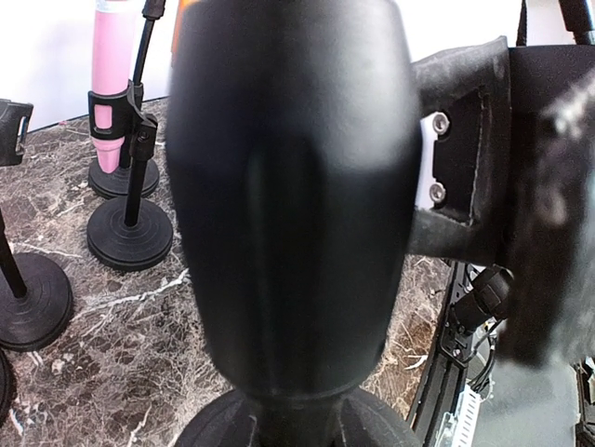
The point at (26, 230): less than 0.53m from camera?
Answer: yes
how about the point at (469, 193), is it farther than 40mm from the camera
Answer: yes
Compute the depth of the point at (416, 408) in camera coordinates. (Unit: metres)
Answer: Roughly 0.351m.
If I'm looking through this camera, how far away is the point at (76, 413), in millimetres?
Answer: It's 206mm away.
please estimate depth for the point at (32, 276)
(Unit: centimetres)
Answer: Approximately 25.3cm.
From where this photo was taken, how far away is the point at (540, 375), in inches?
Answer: Looks like 19.4in.
